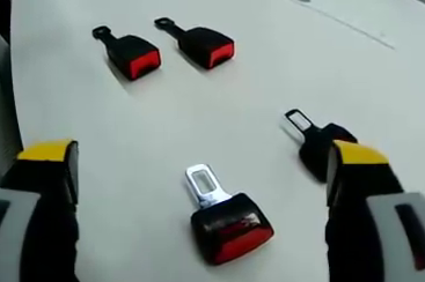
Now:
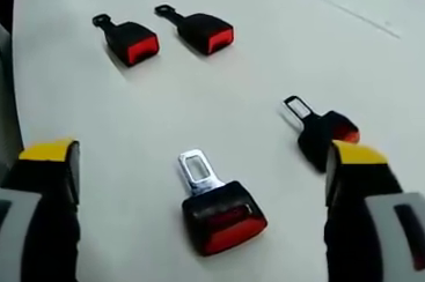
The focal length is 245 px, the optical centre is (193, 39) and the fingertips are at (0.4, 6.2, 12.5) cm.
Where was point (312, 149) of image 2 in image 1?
[313, 160]
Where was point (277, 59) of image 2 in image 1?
[276, 72]
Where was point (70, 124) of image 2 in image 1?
[70, 132]
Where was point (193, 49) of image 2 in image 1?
[194, 63]
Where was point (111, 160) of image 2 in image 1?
[116, 173]
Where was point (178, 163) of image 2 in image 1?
[185, 177]
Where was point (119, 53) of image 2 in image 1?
[121, 67]
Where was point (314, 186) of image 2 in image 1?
[315, 195]
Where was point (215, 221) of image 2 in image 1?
[224, 232]
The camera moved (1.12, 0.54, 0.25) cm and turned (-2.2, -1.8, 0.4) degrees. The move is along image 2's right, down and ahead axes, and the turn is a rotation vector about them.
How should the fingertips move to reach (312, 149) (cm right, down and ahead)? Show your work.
Match in image 1: (313, 160)
Lens distortion: too large to triangulate
Depth by eye ≈ 17.8 cm
Right of the camera ≈ 10.2 cm
Down from the camera ≈ 9.5 cm
Offset = (right, down, depth) - fingertips = (10.2, 9.5, 17.8) - (0.4, 6.2, 12.5) = (9.8, 3.3, 5.3) cm
Between the fingers? no
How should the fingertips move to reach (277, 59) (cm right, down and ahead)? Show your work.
Match in image 1: (276, 72)
Lens distortion: small
Corrected for the turn = (276, 72) rotated by (2.2, 1.8, -0.4) degrees = (284, 62)
Disparity in x = 284 - 277 = 7 px, too small to triangulate
Depth by eye ≈ 31.0 cm
Right of the camera ≈ 11.0 cm
Down from the camera ≈ 2.7 cm
Offset = (right, down, depth) - fingertips = (11.0, 2.7, 31.0) - (0.4, 6.2, 12.5) = (10.6, -3.5, 18.5) cm
Between the fingers? no
